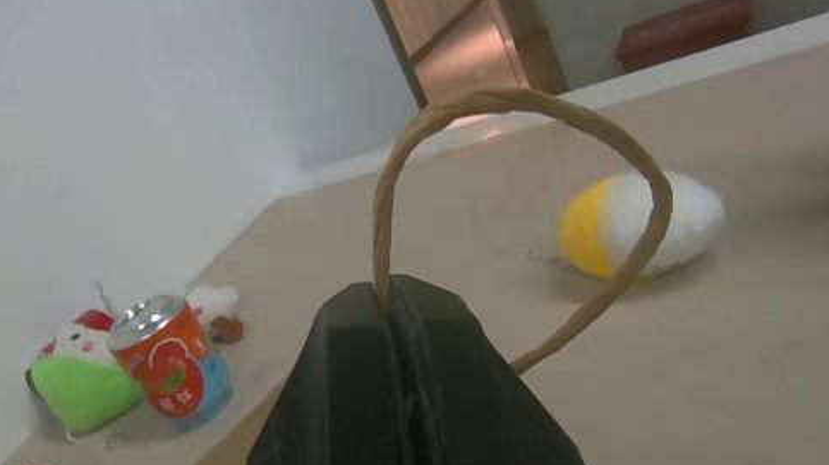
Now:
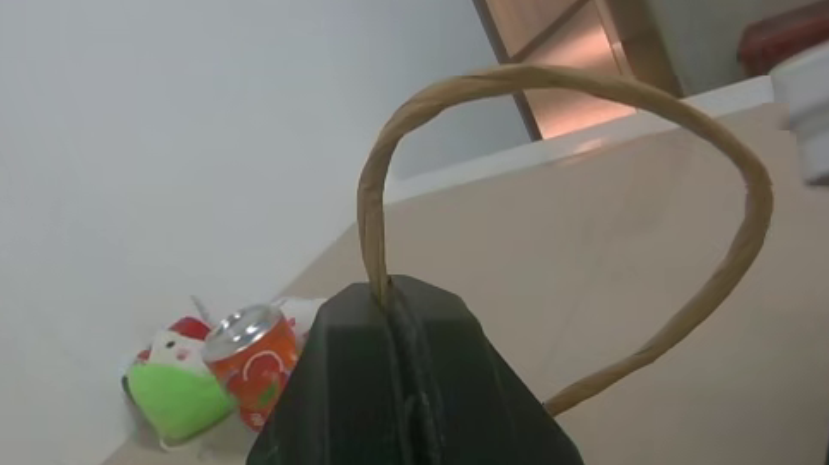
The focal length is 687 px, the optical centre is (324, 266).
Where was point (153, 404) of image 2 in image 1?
[58, 396]
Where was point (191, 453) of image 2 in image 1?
[99, 443]
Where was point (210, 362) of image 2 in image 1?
[115, 351]
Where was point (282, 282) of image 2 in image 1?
[193, 271]
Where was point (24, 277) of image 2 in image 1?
out of view
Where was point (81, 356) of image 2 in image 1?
out of view
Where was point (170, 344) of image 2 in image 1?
[75, 336]
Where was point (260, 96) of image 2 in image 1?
[163, 87]
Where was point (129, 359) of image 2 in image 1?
[33, 353]
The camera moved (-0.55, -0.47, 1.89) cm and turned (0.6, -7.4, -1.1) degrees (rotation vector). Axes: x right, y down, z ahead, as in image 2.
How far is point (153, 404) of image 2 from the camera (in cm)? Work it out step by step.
Same point in image 1: (58, 396)
Lens distortion: small
Without the rotation = (58, 396) rotated by (-0.6, 7.4, 1.1) degrees = (153, 394)
Disparity in y = 394 - 404 = -10 px
Pixels from centre = 394 - 266 = 128 px
Depth = (focal length · move down - pixels from centre · move ahead) / disparity = (687 · (-0.47) - 128 · 1.89) / (-10) = (-322.89 - 241.92) / (-10) = -564.81 / (-10) = 56.5 cm
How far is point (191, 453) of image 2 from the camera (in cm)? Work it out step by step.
Same point in image 1: (99, 443)
Lens distortion: small
Without the rotation = (99, 443) rotated by (-0.6, 7.4, 1.1) degrees = (190, 441)
Disparity in y = 441 - 453 = -12 px
Pixels from centre = 441 - 266 = 175 px
Depth = (focal length · move down - pixels from centre · move ahead) / disparity = (687 · (-0.47) - 175 · 1.89) / (-12) = (-322.89 - 330.75) / (-12) = -653.64 / (-12) = 54.5 cm
